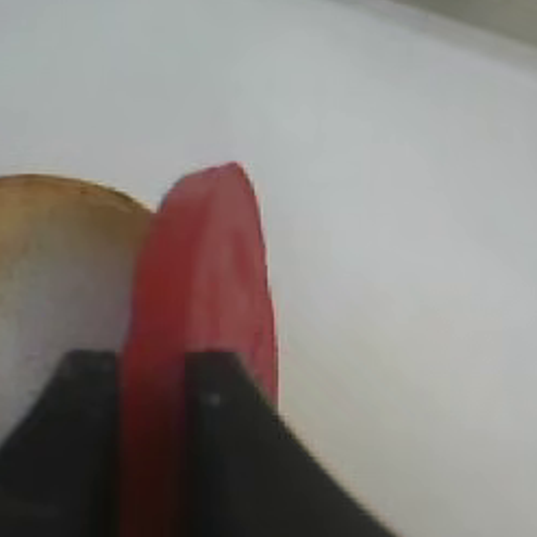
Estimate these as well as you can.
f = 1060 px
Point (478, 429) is 0.0 centimeters above the table.
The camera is 21.3 centimeters above the table.
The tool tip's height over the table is 8.9 centimeters.
